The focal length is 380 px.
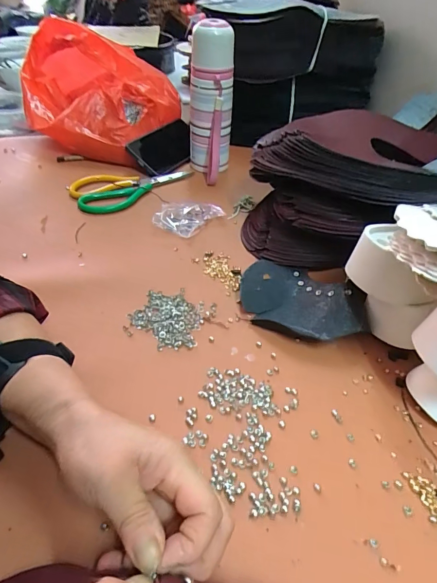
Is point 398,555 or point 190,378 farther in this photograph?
point 190,378

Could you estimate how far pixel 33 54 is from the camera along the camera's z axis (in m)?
0.69

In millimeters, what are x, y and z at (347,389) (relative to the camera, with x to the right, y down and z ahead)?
(118, 90, 346)

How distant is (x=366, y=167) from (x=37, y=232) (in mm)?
411

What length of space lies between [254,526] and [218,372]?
12.8 centimetres

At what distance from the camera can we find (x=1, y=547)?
24.3 centimetres

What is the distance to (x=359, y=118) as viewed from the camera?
1.609ft

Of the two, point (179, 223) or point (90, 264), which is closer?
point (90, 264)

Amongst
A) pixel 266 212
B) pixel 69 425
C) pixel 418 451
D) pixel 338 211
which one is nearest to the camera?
pixel 69 425

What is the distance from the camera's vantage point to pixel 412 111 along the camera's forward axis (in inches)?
23.02

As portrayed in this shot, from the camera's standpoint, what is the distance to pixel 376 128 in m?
0.49

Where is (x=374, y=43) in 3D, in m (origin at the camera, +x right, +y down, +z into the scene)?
(0.253, -0.401, 0.609)

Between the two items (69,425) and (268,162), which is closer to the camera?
(69,425)

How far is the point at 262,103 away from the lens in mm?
650

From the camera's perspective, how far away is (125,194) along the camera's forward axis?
56.7 cm

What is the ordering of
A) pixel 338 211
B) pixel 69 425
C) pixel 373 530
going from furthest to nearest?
1. pixel 338 211
2. pixel 373 530
3. pixel 69 425

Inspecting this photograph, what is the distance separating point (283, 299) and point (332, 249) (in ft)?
0.28

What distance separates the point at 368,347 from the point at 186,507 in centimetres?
24.9

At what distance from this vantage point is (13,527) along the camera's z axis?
252mm

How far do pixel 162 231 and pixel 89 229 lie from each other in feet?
0.32

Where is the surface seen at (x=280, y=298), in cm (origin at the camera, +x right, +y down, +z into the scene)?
(6.9, 0.8, 42.2)

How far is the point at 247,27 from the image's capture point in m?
0.58

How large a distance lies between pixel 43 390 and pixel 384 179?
38.1 cm
